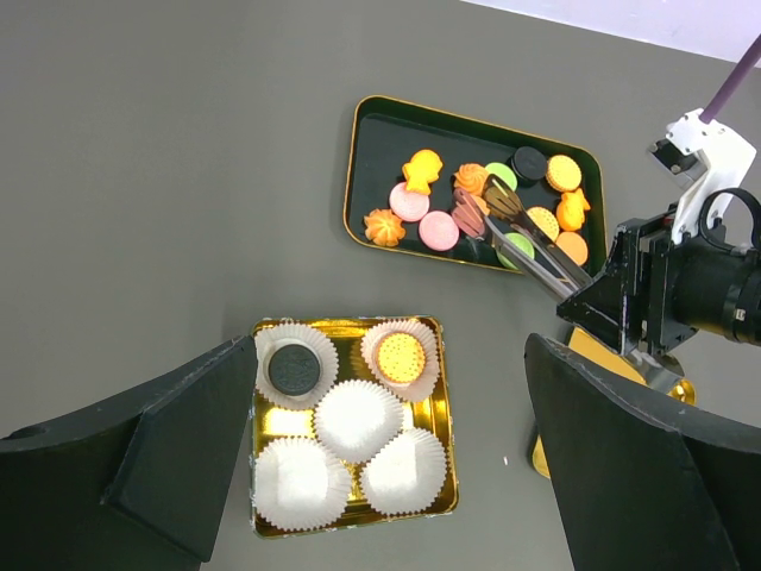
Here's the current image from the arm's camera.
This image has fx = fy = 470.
Which of the dark cookie at [294, 370] or the cookies survives longer if the picture is cropped upward from its bottom?
[A] the dark cookie [B] the cookies
=> B
If this photo were mirrored horizontally, which would appear on the left, the cookies or the dark cookie at [294, 370]?
[A] the dark cookie [B] the cookies
=> B
For a person facing the camera, which one is on their right, the cookies or the dark cookie at [294, 370]?
[A] the dark cookie [B] the cookies
=> A
If you convert top-origin pixel y to y-up coordinates using y' = height - y, which has the smaller y', the cookies or the orange cookie at [401, 355]?
[A] the cookies [B] the orange cookie
=> B
